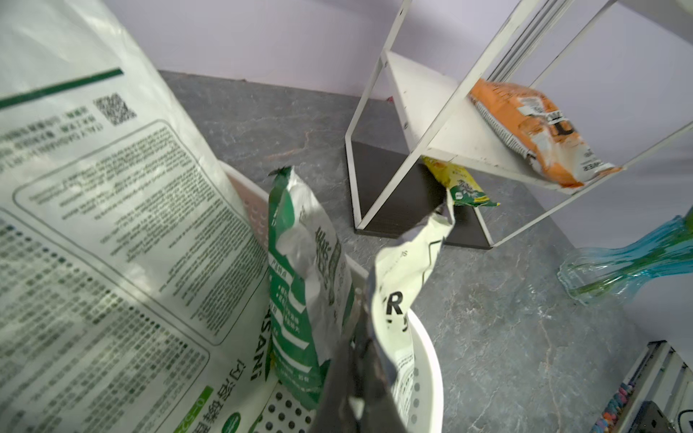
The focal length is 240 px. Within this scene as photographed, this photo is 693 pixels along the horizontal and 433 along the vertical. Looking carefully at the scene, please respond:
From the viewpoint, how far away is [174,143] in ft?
0.54

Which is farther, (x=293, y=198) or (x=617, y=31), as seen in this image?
(x=617, y=31)

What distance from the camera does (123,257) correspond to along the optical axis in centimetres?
13.1

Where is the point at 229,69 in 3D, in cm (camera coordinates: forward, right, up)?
(46.0, -22.6, 25.4)

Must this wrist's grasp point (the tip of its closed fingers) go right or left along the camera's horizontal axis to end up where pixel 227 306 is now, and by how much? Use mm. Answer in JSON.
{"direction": "left", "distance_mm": 85}

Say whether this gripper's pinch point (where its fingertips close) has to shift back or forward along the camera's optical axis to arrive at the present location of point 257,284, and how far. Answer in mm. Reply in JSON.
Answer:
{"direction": "forward", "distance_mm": 100}

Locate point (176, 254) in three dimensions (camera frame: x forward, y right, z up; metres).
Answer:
(0.154, -0.109, -0.024)

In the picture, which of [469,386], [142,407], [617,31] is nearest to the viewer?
[142,407]

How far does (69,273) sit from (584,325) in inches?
27.86

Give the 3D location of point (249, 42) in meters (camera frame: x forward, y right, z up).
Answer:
(0.441, -0.182, 0.291)

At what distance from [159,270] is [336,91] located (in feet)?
1.78

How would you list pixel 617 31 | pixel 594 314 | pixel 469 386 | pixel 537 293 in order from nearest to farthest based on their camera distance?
pixel 469 386, pixel 537 293, pixel 594 314, pixel 617 31

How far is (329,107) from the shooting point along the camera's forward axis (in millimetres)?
541

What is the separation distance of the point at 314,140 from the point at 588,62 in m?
0.68

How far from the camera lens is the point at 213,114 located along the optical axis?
405mm

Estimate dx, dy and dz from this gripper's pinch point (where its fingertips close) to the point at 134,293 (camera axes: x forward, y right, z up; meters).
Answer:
(0.038, -0.118, 0.009)

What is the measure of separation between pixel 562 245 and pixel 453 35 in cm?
55.3

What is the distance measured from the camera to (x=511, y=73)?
708 millimetres

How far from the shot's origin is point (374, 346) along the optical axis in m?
0.08

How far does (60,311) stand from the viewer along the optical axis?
0.11 meters

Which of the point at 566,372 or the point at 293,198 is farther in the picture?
the point at 566,372

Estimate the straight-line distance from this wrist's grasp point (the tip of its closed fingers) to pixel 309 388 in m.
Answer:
0.12

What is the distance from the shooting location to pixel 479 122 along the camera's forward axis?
0.34 metres

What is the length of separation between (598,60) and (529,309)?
578 millimetres

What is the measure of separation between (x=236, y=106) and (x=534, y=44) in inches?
30.71

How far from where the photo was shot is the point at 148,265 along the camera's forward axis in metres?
0.14

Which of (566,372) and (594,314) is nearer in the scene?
(566,372)
